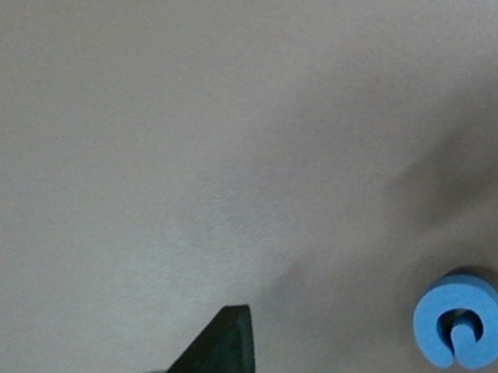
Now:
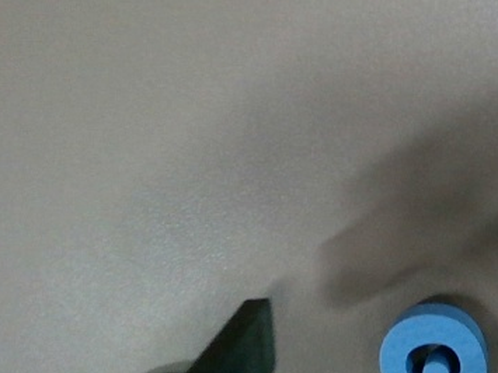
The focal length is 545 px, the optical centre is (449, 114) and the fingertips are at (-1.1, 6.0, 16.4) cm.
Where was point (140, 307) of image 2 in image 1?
[206, 285]
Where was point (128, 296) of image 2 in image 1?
[194, 276]
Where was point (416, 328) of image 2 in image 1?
[444, 295]
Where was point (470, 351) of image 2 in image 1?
[492, 314]
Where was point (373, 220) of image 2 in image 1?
[406, 204]
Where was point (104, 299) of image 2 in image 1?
[174, 279]
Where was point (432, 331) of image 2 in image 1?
[459, 298]
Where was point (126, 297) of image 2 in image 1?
[193, 278]
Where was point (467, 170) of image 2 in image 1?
[484, 158]
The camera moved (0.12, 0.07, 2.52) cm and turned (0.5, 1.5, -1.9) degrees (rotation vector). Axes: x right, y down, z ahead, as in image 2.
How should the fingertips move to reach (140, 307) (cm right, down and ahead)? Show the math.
In image 1: (206, 285)
Lens distortion: small
Corrected for the turn = (206, 285) rotated by (-0.5, -1.5, 1.9) degrees = (182, 284)
Shift in x = 182 − 140 = 42 px
Pixels from centre = 182 − 449 = -267 px
Depth = (focal length × move right − pixels from centre × move ahead) ÷ shift = (545 × 0.12 − (-267) × 2.52) ÷ 42 = (65.4 − (-672.84)) ÷ 42 = 738.24 ÷ 42 = 17.6 cm
Right of the camera = (x − centre x) × depth ÷ focal length = (140 − 449) × 17.6 ÷ 545 = -10.0 cm
Down from the camera = (y − centre y) × depth ÷ focal length = (307 − 114) × 17.6 ÷ 545 = 6.2 cm
Offset = (right, down, depth) − fingertips = (-10.0, 6.2, 17.6) − (-1.1, 6.0, 16.4) = (-8.9, 0.2, 1.2) cm
Is that point where the fingertips would close? no
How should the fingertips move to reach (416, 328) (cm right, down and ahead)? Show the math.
In image 1: (444, 295)
Lens distortion: small
Corrected for the turn = (444, 295) rotated by (-0.5, -1.5, 1.9) degrees = (424, 300)
Shift in y = 300 − 328 = -28 px
Pixels from centre = 300 − 114 = 186 px
Depth = (focal length × move down − pixels from centre × move ahead) ÷ shift = (545 × 0.07 − 186 × 2.52) ÷ (-28) = (38.15 − 468.72) ÷ (-28) = -430.57 ÷ (-28) = 15.4 cm
Right of the camera = (x − centre x) × depth ÷ focal length = (416 − 449) × 15.4 ÷ 545 = -0.9 cm
Down from the camera = (y − centre y) × depth ÷ focal length = (328 − 114) × 15.4 ÷ 545 = 6.0 cm
Offset = (right, down, depth) − fingertips = (-0.9, 6.0, 15.4) − (-1.1, 6.0, 16.4) = (0.2, 0.0, -1.0) cm
Is that point where the fingertips would close? yes
